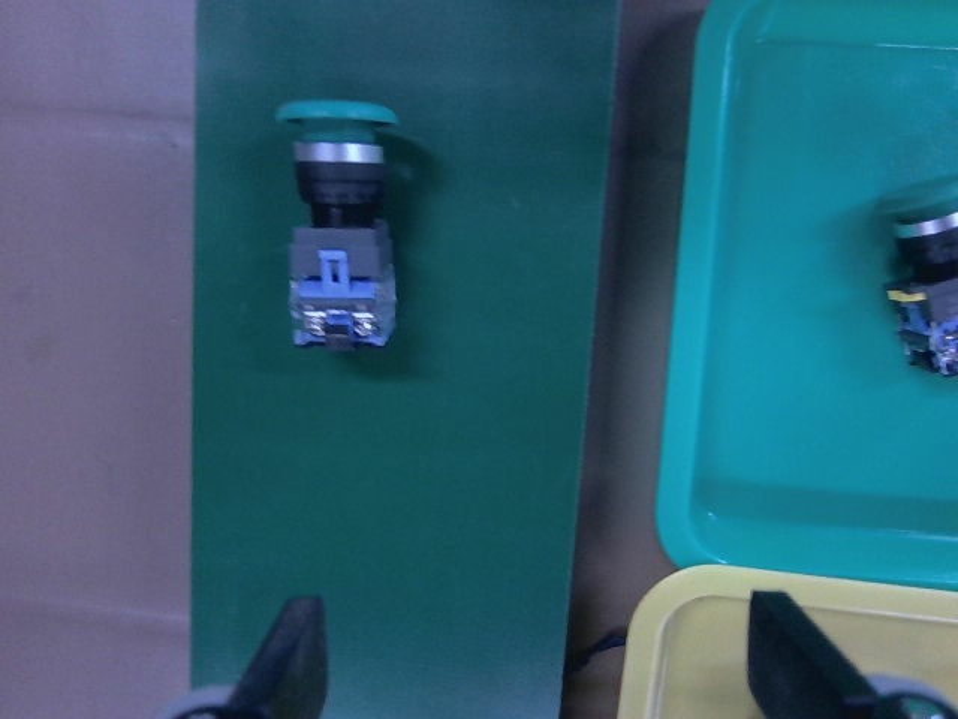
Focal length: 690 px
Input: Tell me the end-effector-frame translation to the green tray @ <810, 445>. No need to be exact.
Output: right 139 millimetres; up 4 millimetres; forward 160 millimetres
